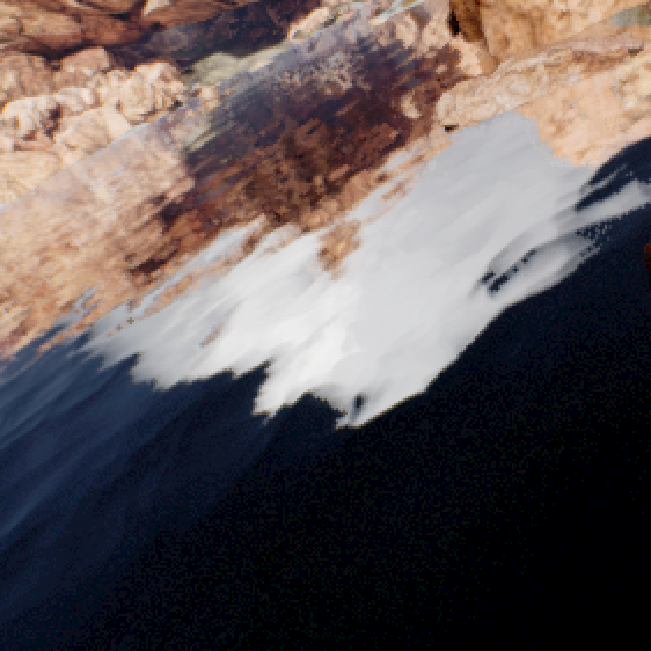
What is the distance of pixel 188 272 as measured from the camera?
1886 inches

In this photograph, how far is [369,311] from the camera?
1186 inches

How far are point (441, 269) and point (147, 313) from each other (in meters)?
21.1

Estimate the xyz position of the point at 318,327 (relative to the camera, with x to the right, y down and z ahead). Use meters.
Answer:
(-0.11, -0.06, 31.43)

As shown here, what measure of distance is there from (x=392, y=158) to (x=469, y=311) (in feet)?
73.7

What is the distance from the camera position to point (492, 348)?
2326 centimetres

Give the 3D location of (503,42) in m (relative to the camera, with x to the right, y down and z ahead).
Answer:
(13.63, -21.98, 53.84)

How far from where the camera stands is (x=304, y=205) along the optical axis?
47.2 metres

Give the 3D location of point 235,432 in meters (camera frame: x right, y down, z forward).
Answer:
(-2.87, 3.48, 28.26)

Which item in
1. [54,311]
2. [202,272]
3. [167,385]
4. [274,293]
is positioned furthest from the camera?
[54,311]

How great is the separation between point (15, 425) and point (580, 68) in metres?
34.7

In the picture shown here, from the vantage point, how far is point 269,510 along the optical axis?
2328 cm

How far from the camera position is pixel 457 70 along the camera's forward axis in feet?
188

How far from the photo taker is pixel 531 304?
23967 mm

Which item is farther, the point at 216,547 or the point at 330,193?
the point at 330,193

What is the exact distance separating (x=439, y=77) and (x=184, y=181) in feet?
92.8

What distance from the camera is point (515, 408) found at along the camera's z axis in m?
20.4

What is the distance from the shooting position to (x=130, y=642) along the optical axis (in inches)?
874

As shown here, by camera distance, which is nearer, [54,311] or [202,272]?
[202,272]

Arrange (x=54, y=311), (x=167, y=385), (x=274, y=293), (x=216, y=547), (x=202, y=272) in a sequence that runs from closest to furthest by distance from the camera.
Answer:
1. (x=216, y=547)
2. (x=167, y=385)
3. (x=274, y=293)
4. (x=202, y=272)
5. (x=54, y=311)

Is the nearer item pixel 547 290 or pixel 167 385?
pixel 547 290

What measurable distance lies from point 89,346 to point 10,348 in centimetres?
1074

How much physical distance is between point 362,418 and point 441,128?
27.3 metres
